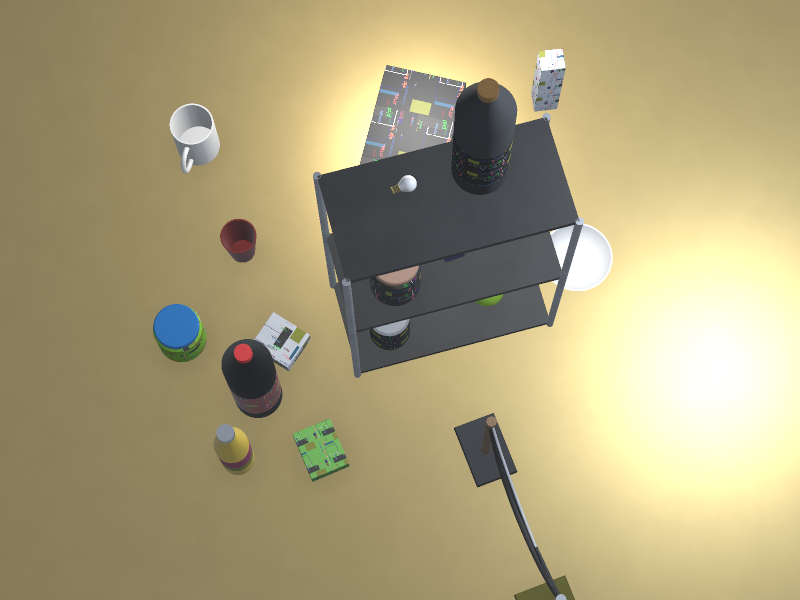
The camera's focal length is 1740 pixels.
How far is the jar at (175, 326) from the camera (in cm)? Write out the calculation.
Actual size ≈ 11.1 cm
Opposite edges: (166, 306), (192, 359)
Size in pixels = √((192 − 166)² + (359 − 306)²) = 59 px
Distance from the camera = focal length × actual size ÷ size in pixels = 1740 × 11.1 ÷ 59 = 327.4 cm
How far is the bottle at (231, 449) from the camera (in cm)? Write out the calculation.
Actual size ≈ 5.8 cm
Opposite edges: (218, 456), (248, 441)
Size in pixels = √((248 − 218)² + (456 − 441)²) = 34 px
Distance from the camera = focal length × actual size ÷ size in pixels = 1740 × 5.8 ÷ 34 = 296.8 cm
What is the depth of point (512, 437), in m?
3.156
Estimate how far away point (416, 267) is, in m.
2.802
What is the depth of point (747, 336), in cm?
320.6
